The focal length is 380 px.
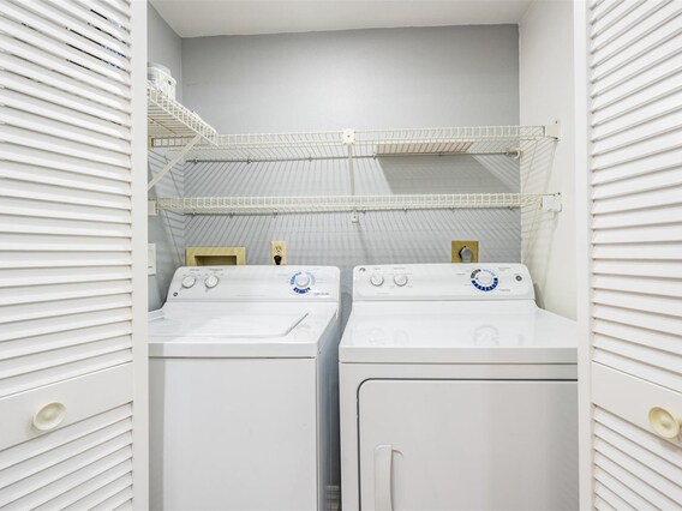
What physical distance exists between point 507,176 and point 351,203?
84cm

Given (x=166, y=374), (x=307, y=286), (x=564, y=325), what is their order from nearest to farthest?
(x=166, y=374), (x=564, y=325), (x=307, y=286)

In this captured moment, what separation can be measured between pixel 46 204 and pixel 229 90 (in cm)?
156

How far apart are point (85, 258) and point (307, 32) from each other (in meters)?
1.76

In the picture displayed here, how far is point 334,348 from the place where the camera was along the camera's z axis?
1.44 metres

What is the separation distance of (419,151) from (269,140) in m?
0.80

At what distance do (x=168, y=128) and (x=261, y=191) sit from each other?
1.78 ft

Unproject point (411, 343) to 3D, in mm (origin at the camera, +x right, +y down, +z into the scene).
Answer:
(211, 263, 1117)

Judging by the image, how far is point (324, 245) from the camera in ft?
6.72

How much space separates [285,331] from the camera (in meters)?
1.17

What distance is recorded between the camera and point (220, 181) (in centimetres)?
211

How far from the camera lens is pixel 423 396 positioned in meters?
1.06

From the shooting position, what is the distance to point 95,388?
0.83 meters

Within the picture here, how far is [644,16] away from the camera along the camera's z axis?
658mm

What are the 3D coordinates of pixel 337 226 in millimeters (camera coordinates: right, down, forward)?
(-14, -160, 2043)

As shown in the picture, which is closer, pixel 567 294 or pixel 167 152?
pixel 567 294

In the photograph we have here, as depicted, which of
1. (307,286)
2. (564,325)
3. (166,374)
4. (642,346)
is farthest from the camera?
(307,286)

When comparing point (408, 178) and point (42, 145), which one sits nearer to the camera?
point (42, 145)

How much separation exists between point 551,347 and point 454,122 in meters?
1.34

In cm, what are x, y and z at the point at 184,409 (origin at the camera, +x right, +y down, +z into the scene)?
(-44, 44, 109)

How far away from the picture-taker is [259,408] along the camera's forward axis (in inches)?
41.7

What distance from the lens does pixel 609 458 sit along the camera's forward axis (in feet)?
2.54

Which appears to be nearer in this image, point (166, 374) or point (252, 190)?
point (166, 374)
